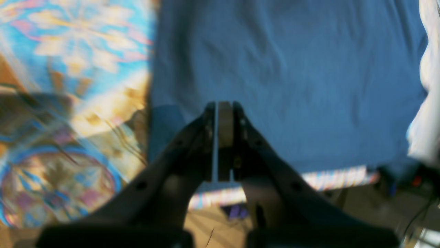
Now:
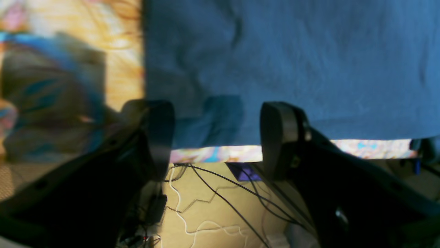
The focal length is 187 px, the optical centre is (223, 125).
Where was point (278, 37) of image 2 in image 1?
hidden
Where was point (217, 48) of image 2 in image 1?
hidden
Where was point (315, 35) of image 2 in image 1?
[267, 111]
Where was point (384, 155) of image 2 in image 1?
[343, 184]
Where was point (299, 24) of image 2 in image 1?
[254, 107]
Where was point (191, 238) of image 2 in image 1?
out of view
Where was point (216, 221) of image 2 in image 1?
out of view
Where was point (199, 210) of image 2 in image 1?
out of view
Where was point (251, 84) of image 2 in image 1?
hidden
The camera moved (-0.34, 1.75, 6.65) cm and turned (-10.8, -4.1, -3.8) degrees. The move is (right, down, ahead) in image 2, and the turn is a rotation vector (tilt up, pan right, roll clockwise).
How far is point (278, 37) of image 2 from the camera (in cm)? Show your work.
Same point in image 1: hidden, so can't triangulate
Estimated depth ≈ 13.8 cm
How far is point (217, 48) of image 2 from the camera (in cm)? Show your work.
Same point in image 1: hidden, so can't triangulate
Estimated depth ≈ 12.1 cm
